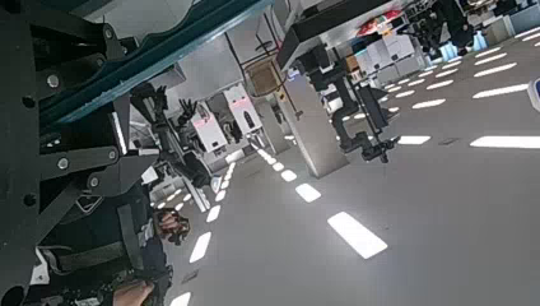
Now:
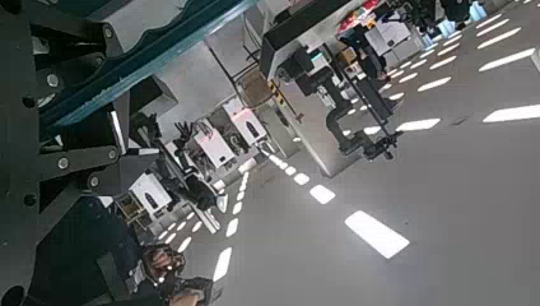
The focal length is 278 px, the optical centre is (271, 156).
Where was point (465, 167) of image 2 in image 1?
[448, 185]
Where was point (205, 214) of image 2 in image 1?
[198, 192]
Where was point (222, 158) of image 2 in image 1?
[214, 143]
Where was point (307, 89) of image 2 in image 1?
[319, 85]
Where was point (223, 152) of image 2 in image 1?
[217, 137]
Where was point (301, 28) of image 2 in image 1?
[327, 25]
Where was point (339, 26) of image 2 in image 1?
[358, 30]
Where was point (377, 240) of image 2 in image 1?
[357, 241]
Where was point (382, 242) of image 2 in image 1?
[362, 243]
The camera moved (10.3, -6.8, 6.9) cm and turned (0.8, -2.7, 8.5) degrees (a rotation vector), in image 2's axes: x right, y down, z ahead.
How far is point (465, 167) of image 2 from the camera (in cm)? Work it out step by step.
Same point in image 1: (448, 185)
Lens distortion: small
With the camera's turn undone = (448, 185) rotated by (-0.8, 2.7, -8.5) degrees = (470, 162)
Shift in x = 470 - 465 = 5 px, too small to triangulate
Depth by eye: about 323.0 cm
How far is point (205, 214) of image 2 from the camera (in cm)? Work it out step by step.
Same point in image 1: (198, 192)
Lens distortion: small
With the camera's turn undone = (198, 192) rotated by (-0.8, 2.7, -8.5) degrees = (218, 205)
Shift in x = 218 - 205 = 13 px
Pixels from centre = 218 - 271 = -53 px
Depth = (focal length * move right - pixels from centre * move ahead) / shift = (278 * 10.3 - (-53) * 6.9) / 13 = (2863.4 - (-365.7)) / 13 = 3229.1 / 13 = 248.4 cm
